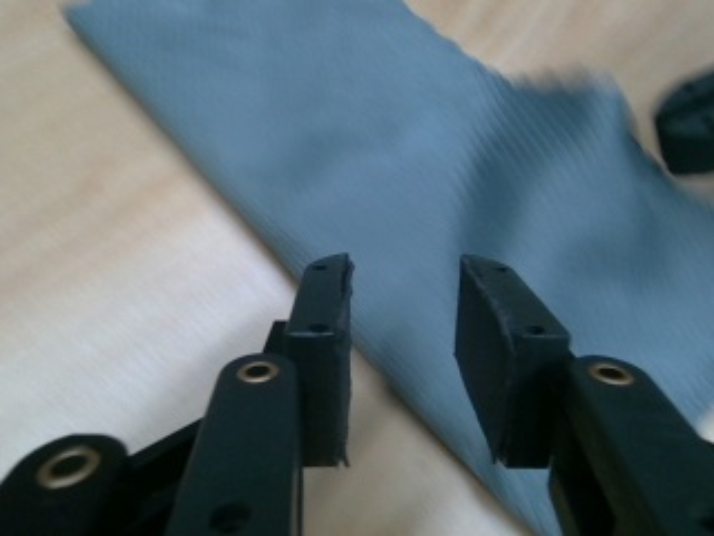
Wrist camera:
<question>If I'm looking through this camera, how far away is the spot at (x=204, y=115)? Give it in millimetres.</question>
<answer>Approx. 173 millimetres</answer>
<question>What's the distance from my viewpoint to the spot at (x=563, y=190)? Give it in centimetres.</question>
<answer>Approx. 17.0 centimetres</answer>
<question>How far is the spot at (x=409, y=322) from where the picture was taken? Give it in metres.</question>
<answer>Approx. 0.145 metres</answer>
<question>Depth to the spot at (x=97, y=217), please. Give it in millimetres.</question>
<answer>Approx. 150 millimetres</answer>
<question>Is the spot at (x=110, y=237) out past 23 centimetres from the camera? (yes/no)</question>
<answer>No</answer>
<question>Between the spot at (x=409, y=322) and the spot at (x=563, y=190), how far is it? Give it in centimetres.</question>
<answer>Approx. 7.6 centimetres</answer>
